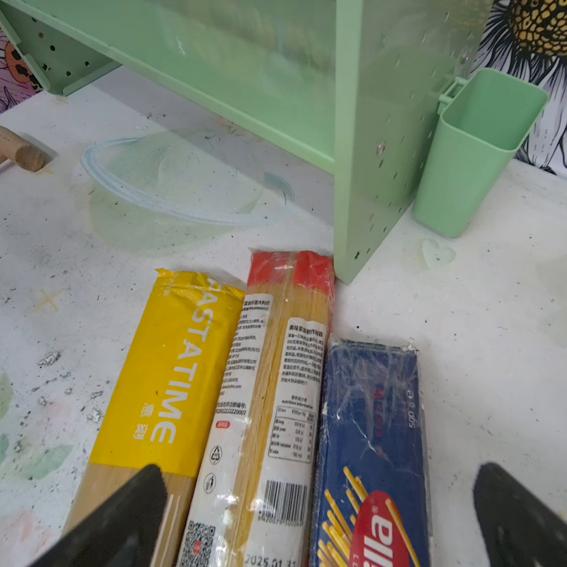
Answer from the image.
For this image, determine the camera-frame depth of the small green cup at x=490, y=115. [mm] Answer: 287
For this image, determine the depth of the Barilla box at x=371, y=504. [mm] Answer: 182
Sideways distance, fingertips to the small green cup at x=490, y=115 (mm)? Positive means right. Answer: 159
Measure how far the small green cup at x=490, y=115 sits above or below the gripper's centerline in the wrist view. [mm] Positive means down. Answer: -98
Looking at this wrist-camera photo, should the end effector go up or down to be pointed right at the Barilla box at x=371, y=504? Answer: down
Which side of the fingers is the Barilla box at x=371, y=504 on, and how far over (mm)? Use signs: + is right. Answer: 32
